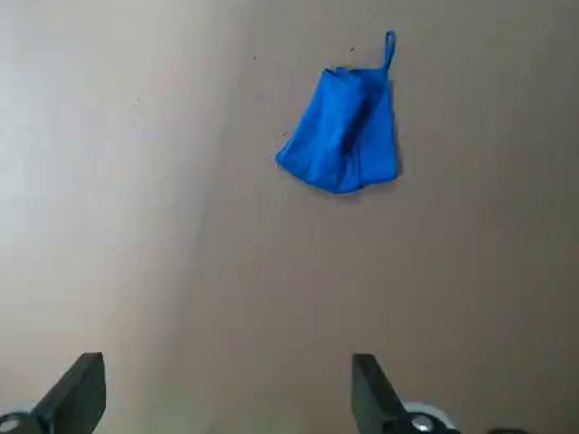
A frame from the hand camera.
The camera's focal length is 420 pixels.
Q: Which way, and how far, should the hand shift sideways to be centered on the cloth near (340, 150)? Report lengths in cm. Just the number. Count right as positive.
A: 11.9
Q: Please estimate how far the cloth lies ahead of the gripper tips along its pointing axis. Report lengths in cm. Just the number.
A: 39.9
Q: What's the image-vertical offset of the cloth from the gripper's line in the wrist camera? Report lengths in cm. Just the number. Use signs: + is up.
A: 8.8
